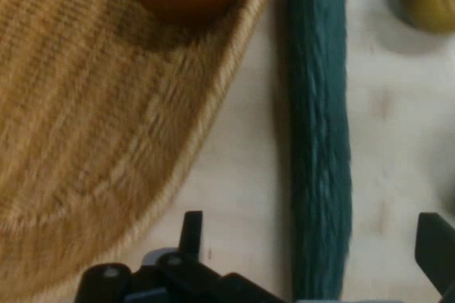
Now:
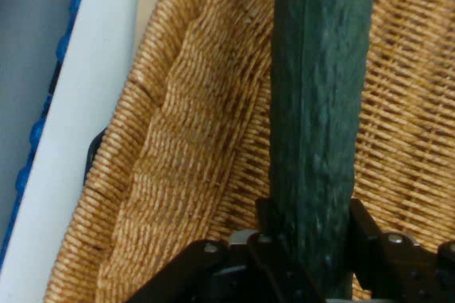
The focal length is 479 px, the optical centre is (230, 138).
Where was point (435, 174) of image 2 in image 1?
out of view
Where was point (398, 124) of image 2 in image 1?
out of view
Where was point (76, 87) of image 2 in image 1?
out of view
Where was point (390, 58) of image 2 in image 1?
out of view
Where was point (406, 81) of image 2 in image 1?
out of view
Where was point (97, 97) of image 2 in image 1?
out of view
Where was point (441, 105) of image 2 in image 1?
out of view
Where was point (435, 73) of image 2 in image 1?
out of view
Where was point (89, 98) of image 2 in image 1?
out of view
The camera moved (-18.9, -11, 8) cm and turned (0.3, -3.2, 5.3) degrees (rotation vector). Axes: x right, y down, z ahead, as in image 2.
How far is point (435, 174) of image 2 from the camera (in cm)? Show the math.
In image 1: out of view, so can't triangulate
Depth ≈ 24.7 cm
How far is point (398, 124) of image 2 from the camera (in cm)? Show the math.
In image 1: out of view, so can't triangulate
Depth ≈ 25.2 cm
